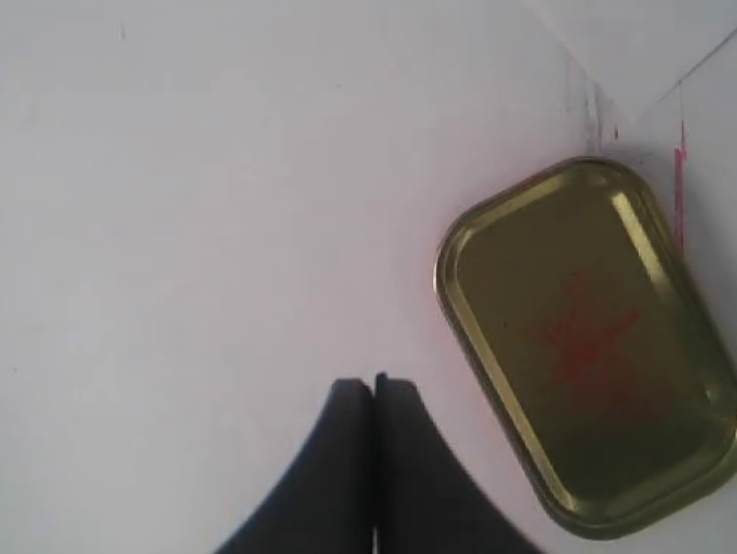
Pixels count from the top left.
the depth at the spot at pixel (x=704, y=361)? That's 27.5 centimeters.
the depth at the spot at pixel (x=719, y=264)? That's 27.3 centimeters.
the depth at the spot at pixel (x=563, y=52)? That's 25.9 centimeters.
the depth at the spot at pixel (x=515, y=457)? That's 27.7 centimeters.
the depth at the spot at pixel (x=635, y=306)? That's 27.1 centimeters.
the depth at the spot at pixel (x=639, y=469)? That's 27.9 centimeters.
